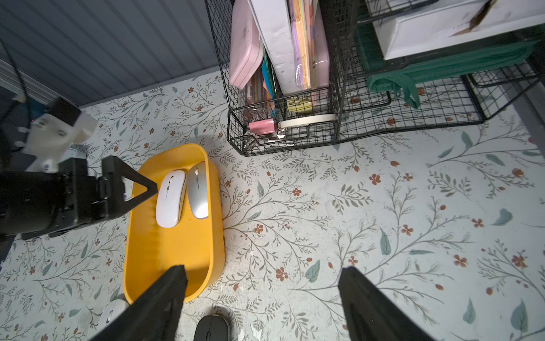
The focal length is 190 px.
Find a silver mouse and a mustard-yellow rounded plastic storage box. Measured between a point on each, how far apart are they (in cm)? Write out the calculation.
Silver mouse: pixel (197, 189), depth: about 37.2 cm
Mustard-yellow rounded plastic storage box: pixel (190, 244), depth: about 36.7 cm
Offset across the image: about 9.8 cm
Depth offset = 37.2 - 36.7 = 0.5 cm
Straight-line distance = sqrt(offset across the image^2 + depth offset^2) = sqrt(9.8^2 + 0.5^2) = 9.8 cm
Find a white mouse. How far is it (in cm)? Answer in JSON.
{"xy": [173, 185], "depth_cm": 38.4}
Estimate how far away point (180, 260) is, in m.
0.36
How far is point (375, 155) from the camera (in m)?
0.33
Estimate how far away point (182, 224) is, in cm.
38.4
